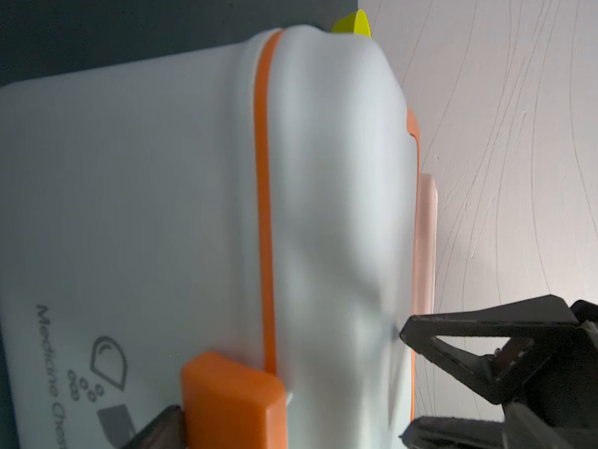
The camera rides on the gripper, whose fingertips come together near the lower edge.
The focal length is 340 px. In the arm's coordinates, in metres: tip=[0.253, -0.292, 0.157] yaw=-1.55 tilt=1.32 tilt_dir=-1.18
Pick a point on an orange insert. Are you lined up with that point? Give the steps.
Orange insert: pixel (235, 399)
Spot straight below the gripper: (345, 427)
Gap right in the picture ~ -0.020 m
Gap up in the picture ~ 0.015 m
Picture right, in the arm's axes = (cos(yaw), sin(yaw)) = (cos(-1.55), sin(-1.55)) = (0.021, -1.000)
Picture up, in the arm's axes = (-sin(yaw), cos(yaw)) = (1.000, 0.021)
Move = gap right * picture right + gap up * picture up = -0.020 * (0.021, -1.000) + 0.015 * (1.000, 0.021) = (0.015, 0.020) m
Goal = tip + move = (0.253, -0.292) + (0.015, 0.020) = (0.268, -0.272) m
Length of the move = sqrt(0.015**2 + 0.020**2) = 0.025 m
Lined up (within 0.02 m)? 0.025 >= 0.02, so no
